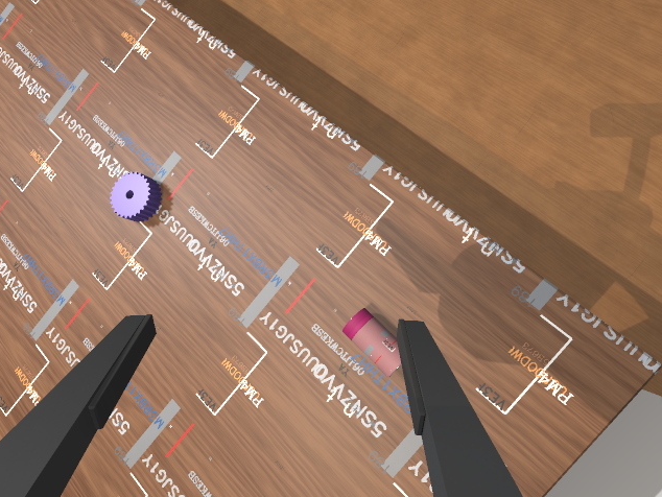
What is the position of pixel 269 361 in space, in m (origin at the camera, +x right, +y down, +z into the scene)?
(-0.053, 0.098, 0.366)

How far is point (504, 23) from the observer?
97.5cm

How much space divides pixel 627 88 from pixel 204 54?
2.890 ft

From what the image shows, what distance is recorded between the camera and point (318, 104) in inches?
42.15

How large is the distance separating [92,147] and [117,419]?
0.281 metres

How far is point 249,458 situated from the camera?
35.8 cm

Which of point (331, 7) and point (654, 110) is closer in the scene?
point (654, 110)

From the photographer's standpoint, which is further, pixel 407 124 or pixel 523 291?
pixel 407 124

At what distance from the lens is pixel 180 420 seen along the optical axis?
380 millimetres

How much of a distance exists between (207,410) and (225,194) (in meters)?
0.197

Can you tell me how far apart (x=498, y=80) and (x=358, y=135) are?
335mm

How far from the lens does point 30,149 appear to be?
48.1 cm

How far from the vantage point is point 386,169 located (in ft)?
1.197

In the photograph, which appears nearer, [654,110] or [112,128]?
[112,128]

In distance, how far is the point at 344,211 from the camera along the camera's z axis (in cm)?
36.9

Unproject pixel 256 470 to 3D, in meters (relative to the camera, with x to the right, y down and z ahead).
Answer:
(-0.062, 0.185, 0.355)

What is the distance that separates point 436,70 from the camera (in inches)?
39.42
